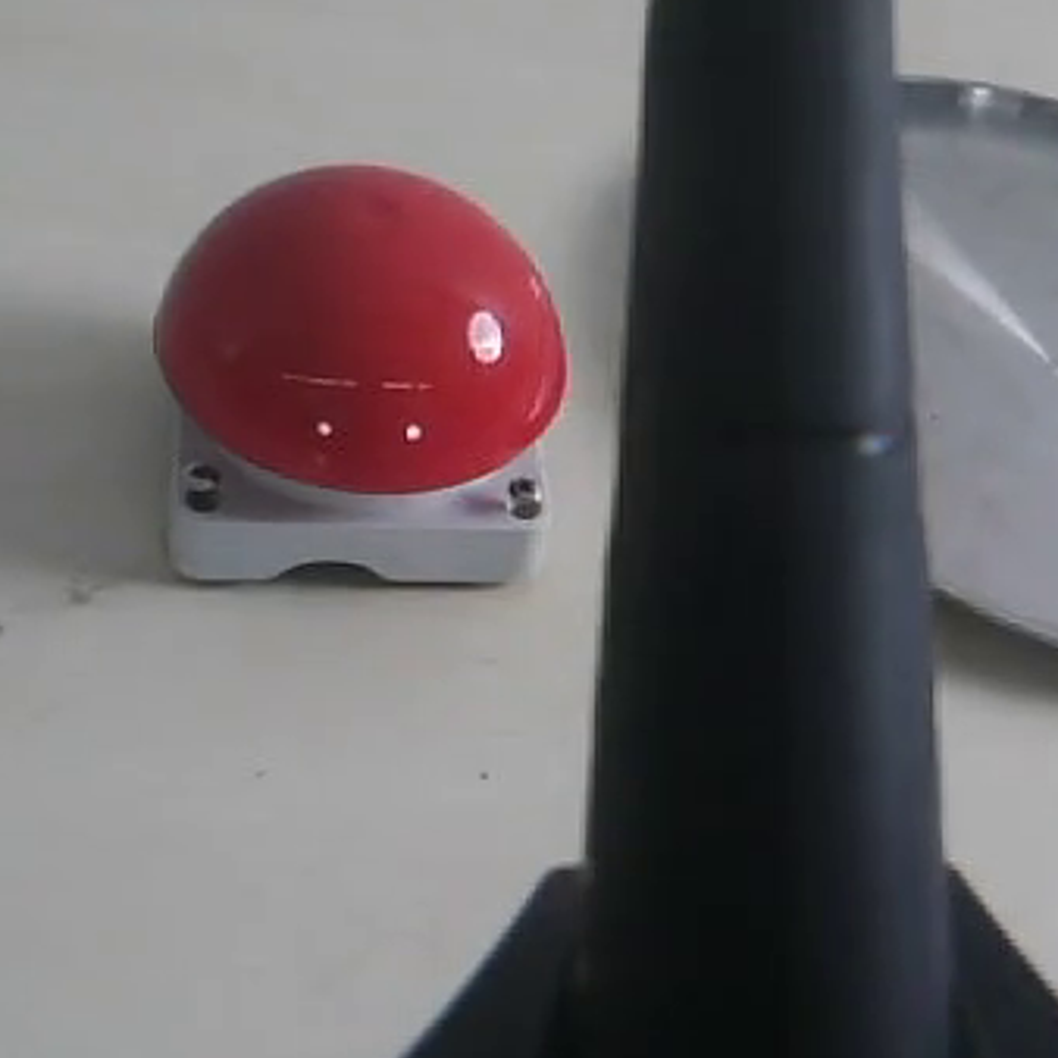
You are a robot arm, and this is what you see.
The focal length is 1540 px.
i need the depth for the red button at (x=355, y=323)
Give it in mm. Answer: ~337 mm
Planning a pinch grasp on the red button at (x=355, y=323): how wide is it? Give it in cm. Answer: ~8.8 cm
